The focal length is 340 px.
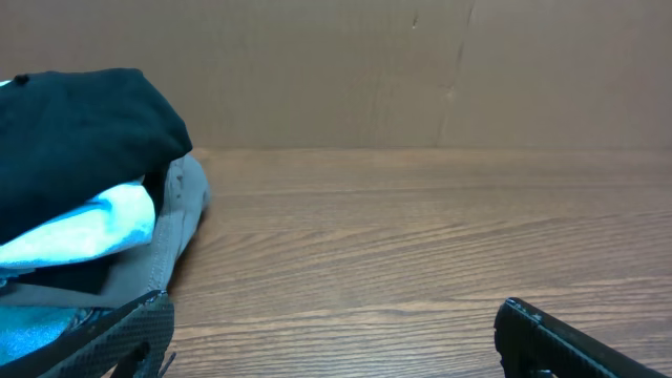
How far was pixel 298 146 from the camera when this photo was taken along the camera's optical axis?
0.622 meters

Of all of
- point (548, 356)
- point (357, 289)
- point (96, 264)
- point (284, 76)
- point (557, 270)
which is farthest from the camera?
point (284, 76)

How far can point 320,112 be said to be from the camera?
0.598m

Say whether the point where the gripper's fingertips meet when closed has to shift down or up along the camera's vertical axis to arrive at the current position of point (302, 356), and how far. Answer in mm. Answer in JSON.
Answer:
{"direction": "down", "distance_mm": 98}

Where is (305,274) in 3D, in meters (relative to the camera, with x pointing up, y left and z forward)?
(-0.086, 0.033, 0.347)

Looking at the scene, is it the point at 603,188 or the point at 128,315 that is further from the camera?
the point at 603,188

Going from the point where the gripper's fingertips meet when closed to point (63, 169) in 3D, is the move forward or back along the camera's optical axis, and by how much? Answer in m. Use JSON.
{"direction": "forward", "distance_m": 0.117}

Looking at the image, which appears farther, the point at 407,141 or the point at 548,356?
the point at 407,141

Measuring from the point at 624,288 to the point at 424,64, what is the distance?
42.7 cm

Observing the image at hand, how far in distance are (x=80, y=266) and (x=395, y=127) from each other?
0.532 meters

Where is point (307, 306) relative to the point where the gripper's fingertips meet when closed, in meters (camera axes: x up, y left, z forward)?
(-0.073, 0.026, 0.217)

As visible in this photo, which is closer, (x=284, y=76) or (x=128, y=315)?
(x=128, y=315)

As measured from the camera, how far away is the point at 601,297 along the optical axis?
35.4 cm

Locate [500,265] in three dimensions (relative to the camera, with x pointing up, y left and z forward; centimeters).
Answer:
(-8.5, -18.5, 38.5)

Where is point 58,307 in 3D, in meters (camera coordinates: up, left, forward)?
(-0.079, 0.188, 0.227)

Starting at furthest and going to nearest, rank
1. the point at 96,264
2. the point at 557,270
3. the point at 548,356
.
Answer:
the point at 557,270 > the point at 96,264 > the point at 548,356

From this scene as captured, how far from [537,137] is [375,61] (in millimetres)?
407

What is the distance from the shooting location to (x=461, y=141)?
2.264 feet

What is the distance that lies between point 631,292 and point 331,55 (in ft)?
1.643

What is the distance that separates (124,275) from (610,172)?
31.67 inches

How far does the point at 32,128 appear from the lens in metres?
0.228

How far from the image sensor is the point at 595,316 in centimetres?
33.0

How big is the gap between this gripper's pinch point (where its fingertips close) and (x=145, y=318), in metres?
0.048

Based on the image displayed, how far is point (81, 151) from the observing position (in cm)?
22.2

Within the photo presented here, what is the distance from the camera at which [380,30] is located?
549 millimetres

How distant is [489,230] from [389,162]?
0.218m

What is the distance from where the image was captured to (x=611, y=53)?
2.159 ft
